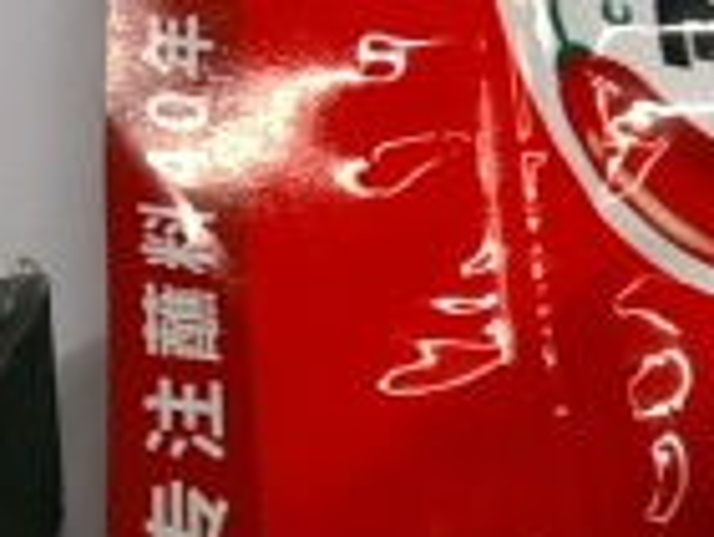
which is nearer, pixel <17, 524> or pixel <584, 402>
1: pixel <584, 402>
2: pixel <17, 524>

2

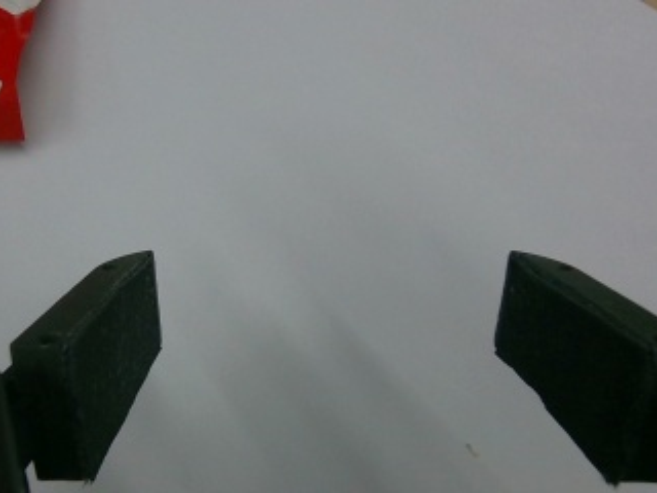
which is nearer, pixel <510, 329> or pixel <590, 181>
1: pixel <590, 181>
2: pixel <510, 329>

2

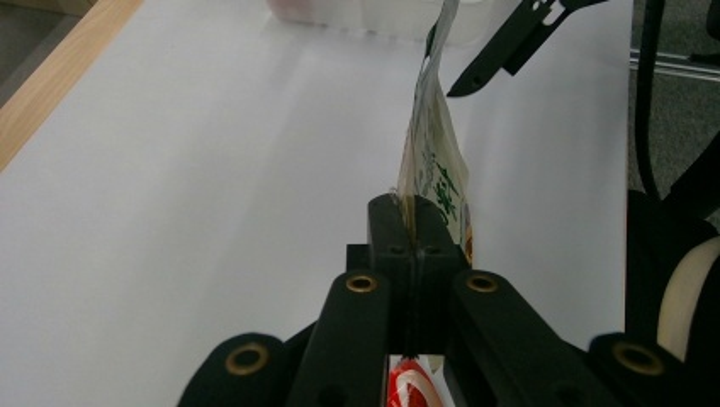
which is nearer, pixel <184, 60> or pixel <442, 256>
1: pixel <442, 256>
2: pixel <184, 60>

1

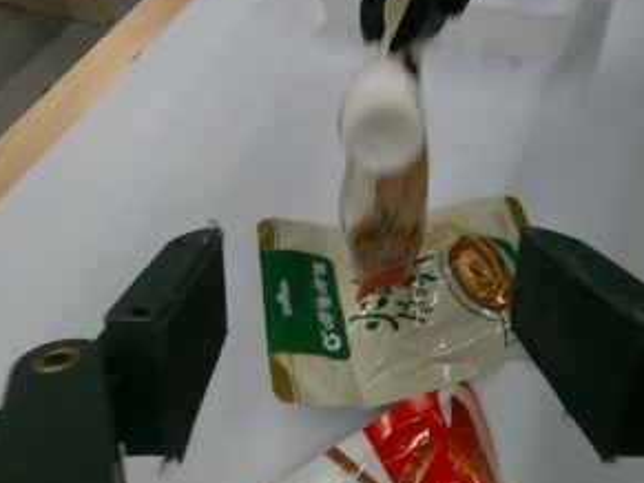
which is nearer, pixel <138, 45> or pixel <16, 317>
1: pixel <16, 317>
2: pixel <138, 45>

1

